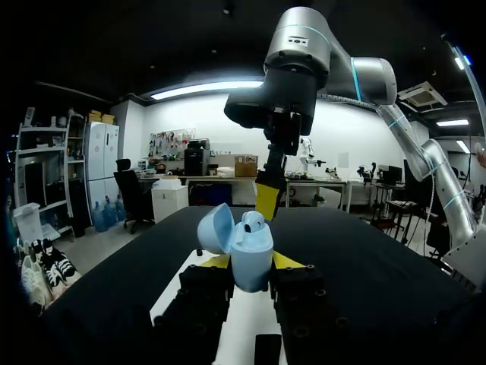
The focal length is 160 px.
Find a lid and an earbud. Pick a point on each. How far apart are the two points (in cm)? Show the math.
Lid: at (220, 214), depth ≈ 10.2 cm
Earbud: at (252, 220), depth ≈ 10.4 cm
Gap in the image plane ≈ 2.1 cm
Depth gap = 10.4 − 10.2 = 0.2 cm
Distance = √(gap in the image plane² + depth gap²) = √(2.1² + 0.2²) = 2.1 cm
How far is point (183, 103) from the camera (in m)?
2.879
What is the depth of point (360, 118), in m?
2.740
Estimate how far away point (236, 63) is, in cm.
228.0
